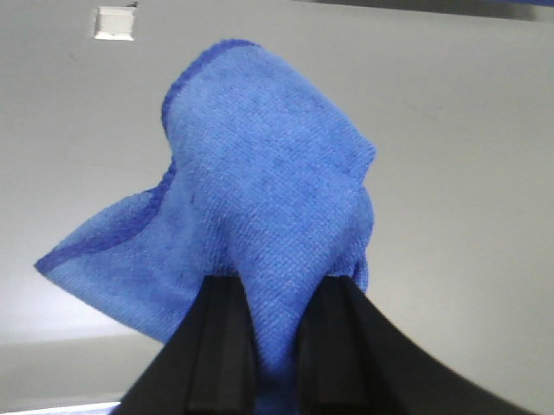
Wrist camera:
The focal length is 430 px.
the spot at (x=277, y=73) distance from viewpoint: 13 cm
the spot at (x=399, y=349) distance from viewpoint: 8 cm
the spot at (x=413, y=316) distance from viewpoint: 107 cm
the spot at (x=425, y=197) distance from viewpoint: 121 cm
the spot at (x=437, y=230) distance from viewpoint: 117 cm
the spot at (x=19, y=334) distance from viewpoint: 97 cm
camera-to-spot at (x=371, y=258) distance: 112 cm
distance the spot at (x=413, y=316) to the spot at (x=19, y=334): 92 cm
